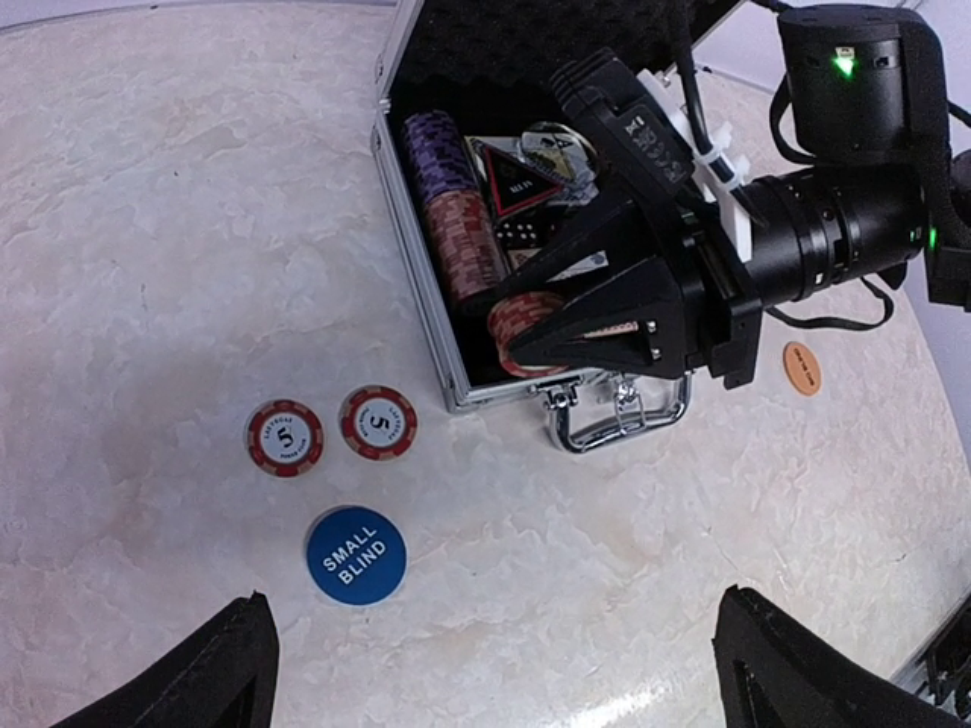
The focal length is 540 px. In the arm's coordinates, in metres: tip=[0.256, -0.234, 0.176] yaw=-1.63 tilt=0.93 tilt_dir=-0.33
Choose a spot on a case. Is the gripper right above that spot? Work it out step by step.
Case: at (480, 61)
Spot straight below the gripper: (376, 608)
Error right in the picture ≈ 0.031 m
Error up in the picture ≈ 0.326 m
Picture right, in the arm's axes = (cos(yaw), sin(yaw)) = (cos(-1.63), sin(-1.63)) = (-0.059, -0.998)
Picture up, in the arm's axes = (-sin(yaw), cos(yaw)) = (0.998, -0.059)
Move = error right × picture right + error up × picture up = 0.031 × (-0.059, -0.998) + 0.326 × (0.998, -0.059) = (0.324, -0.050) m
Goal = tip + move = (0.256, -0.234) + (0.324, -0.050) = (0.580, -0.284) m
Length of the move = √(0.324² + (-0.050)²) = 0.328 m
Lined up (within 0.02 m)? 0.328 ≥ 0.02, so no
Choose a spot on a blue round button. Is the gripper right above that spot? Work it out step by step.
Blue round button: at (355, 546)
Spot straight below the gripper: (376, 608)
Error right in the picture ≈ -0.012 m
Error up in the picture ≈ 0.030 m
Picture right, in the arm's axes = (cos(yaw), sin(yaw)) = (cos(-1.63), sin(-1.63)) = (-0.059, -0.998)
Picture up, in the arm's axes = (-sin(yaw), cos(yaw)) = (0.998, -0.059)
Move = error right × picture right + error up × picture up = -0.012 × (-0.059, -0.998) + 0.030 × (0.998, -0.059) = (0.031, 0.010) m
Goal = tip + move = (0.256, -0.234) + (0.031, 0.010) = (0.287, -0.224) m
Length of the move = √(0.031² + 0.010²) = 0.033 m
Lined up (within 0.02 m)? 0.033 ≥ 0.02, so no
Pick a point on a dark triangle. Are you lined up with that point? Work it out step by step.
Dark triangle: at (518, 188)
Spot straight below the gripper: (376, 608)
Error right in the picture ≈ 0.067 m
Error up in the picture ≈ 0.244 m
Picture right, in the arm's axes = (cos(yaw), sin(yaw)) = (cos(-1.63), sin(-1.63)) = (-0.059, -0.998)
Picture up, in the arm's axes = (-sin(yaw), cos(yaw)) = (0.998, -0.059)
Move = error right × picture right + error up × picture up = 0.067 × (-0.059, -0.998) + 0.244 × (0.998, -0.059) = (0.240, -0.081) m
Goal = tip + move = (0.256, -0.234) + (0.240, -0.081) = (0.496, -0.315) m
Length of the move = √(0.240² + (-0.081)²) = 0.253 m
Lined up (within 0.02 m)? 0.253 ≥ 0.02, so no
